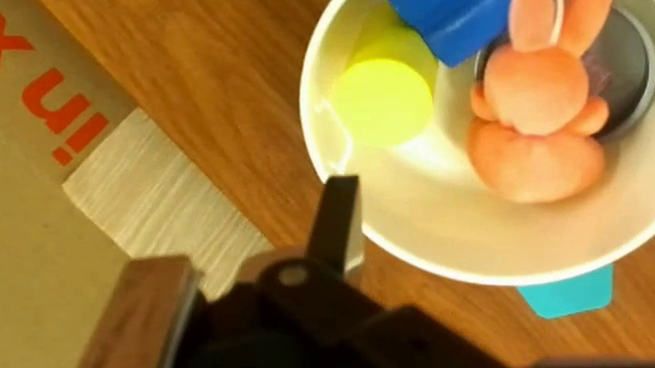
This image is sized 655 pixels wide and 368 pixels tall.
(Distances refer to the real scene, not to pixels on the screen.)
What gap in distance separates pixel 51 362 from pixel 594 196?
0.660ft

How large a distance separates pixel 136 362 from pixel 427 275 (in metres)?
0.24

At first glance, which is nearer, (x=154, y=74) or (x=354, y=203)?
(x=354, y=203)

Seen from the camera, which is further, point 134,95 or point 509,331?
point 509,331

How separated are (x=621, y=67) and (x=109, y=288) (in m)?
0.21

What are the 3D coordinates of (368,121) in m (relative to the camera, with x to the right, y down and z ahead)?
(0.013, -0.019, 0.227)

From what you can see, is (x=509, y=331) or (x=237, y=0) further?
(x=509, y=331)

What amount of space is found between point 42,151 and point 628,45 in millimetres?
230

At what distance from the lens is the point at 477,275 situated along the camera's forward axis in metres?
0.25

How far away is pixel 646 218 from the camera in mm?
224

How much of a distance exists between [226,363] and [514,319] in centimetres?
24.4

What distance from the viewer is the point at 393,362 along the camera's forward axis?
3.51 inches

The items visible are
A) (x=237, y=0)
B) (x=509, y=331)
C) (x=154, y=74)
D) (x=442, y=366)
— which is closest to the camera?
(x=442, y=366)

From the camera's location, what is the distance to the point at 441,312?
13.45 inches

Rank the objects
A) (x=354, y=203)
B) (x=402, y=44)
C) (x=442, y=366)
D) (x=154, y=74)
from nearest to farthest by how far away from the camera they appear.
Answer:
(x=442, y=366) → (x=354, y=203) → (x=402, y=44) → (x=154, y=74)

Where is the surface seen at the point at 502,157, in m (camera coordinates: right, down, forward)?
(0.060, -0.009, 0.247)

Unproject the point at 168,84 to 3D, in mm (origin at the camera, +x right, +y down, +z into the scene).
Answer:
(-63, -41, 305)

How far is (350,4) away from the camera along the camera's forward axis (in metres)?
0.22

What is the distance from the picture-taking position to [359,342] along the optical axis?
0.09 metres

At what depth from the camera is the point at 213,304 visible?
12.0 centimetres

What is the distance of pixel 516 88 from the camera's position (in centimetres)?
23.0

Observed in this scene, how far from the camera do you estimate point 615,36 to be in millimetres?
243

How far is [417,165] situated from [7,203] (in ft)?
0.50
